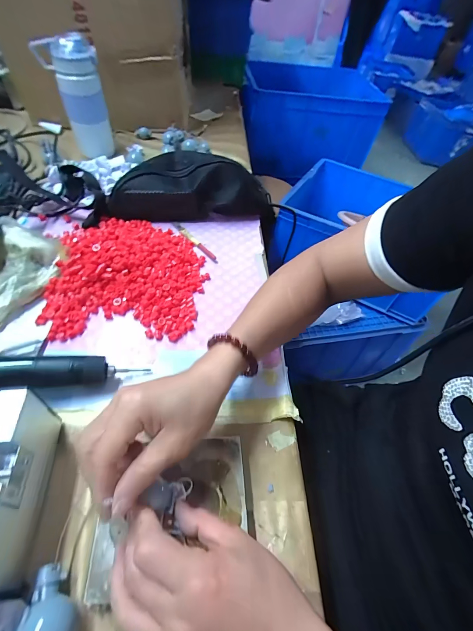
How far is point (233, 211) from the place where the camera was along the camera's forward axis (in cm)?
53.2

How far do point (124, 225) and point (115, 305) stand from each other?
0.570 ft

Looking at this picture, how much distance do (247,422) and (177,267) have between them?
0.778ft

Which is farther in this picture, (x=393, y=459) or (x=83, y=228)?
(x=83, y=228)

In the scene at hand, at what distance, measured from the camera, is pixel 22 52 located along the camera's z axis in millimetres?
730

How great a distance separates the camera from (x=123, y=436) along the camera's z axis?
184 millimetres

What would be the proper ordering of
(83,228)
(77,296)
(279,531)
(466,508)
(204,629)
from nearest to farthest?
(204,629) < (466,508) < (279,531) < (77,296) < (83,228)

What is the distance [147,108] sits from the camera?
85.8 centimetres

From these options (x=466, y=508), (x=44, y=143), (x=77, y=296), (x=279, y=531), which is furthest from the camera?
(x=44, y=143)

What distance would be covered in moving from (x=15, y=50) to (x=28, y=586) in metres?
1.073

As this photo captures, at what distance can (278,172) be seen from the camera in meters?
1.328

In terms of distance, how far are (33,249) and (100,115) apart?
1.462 feet

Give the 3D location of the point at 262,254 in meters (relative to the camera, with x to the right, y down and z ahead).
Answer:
(0.042, -0.098, 0.470)

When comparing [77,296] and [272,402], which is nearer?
[272,402]

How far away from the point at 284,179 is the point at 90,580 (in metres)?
1.453

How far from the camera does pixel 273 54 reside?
5.642 ft

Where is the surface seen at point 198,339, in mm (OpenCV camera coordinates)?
(-48, 30, 363)

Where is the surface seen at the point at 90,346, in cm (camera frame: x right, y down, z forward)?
(-17.7, 3.8, 35.4)

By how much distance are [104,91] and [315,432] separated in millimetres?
1015

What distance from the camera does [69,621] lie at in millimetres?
194

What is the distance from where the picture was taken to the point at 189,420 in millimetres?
202

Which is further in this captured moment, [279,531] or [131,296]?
[131,296]

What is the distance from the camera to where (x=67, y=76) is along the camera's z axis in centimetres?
61.4
